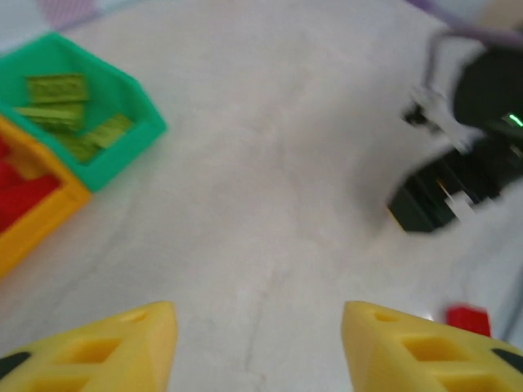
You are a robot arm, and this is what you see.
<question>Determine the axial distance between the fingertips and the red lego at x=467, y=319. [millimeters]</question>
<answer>Roughly 169 millimeters</answer>
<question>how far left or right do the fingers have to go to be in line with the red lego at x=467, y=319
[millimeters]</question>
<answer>216 millimeters right</answer>
